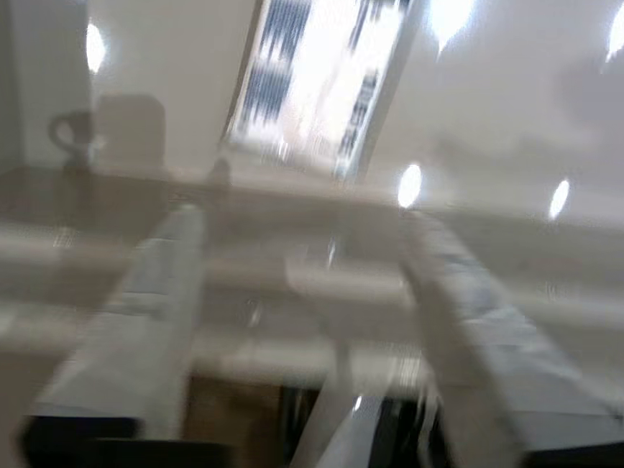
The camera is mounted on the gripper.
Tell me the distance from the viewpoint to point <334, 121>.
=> approximately 378 millimetres
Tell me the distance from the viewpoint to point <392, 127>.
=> approximately 397 millimetres
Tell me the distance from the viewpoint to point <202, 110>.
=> approximately 384 millimetres
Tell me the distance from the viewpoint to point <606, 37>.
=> approximately 381 millimetres
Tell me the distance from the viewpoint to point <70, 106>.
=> approximately 376 millimetres
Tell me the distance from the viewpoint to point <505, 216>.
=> approximately 412 millimetres
